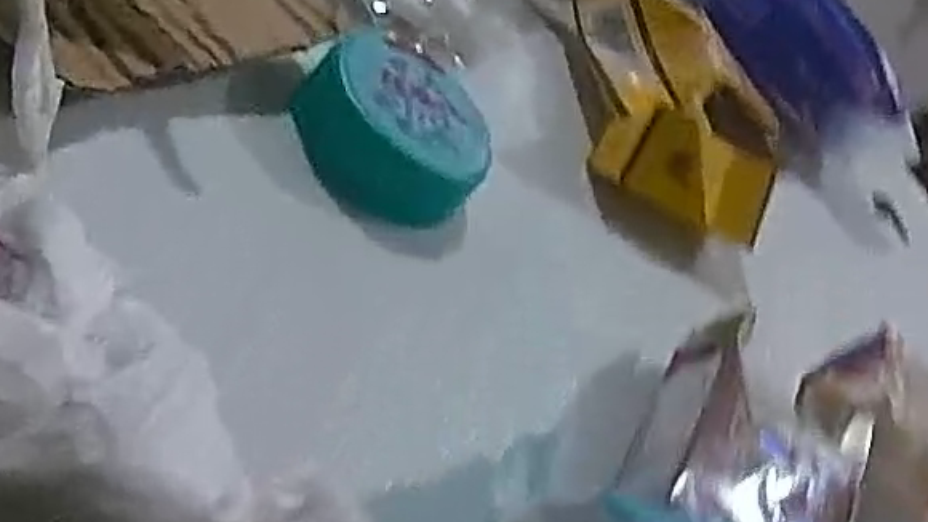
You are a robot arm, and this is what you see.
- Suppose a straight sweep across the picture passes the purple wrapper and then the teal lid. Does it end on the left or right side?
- left
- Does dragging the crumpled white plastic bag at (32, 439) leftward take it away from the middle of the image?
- yes
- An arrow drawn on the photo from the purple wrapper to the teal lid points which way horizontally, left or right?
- left
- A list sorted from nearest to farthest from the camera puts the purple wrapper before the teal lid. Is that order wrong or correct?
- wrong
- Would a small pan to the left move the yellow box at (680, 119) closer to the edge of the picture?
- yes
